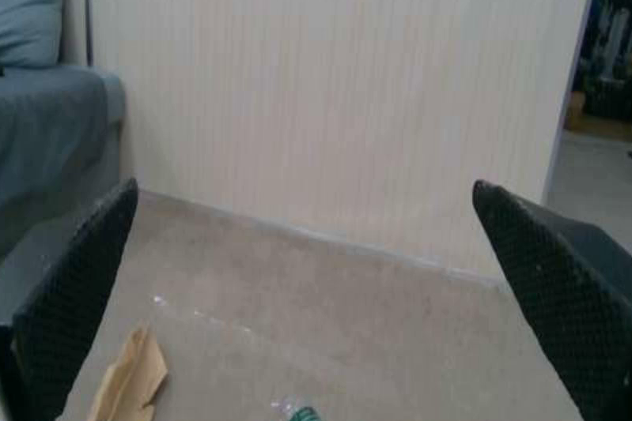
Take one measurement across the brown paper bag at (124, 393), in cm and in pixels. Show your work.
Actual size: about 8.4 cm
Edge pixels: (100, 385), (154, 403)
Size in pixels = sqrt((154 - 100)^2 + (403 - 385)^2) = 57 px
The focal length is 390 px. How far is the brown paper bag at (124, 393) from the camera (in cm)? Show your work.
Distance = focal length * actual size / size in pixels = 390 * 8.4 / 57 = 57.5 cm
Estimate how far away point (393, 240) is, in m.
1.068
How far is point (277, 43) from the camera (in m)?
1.044
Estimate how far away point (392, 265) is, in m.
1.028
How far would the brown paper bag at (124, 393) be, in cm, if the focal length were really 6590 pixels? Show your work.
Distance = focal length * actual size / size in pixels = 6590 * 8.4 / 57 = 971.2 cm
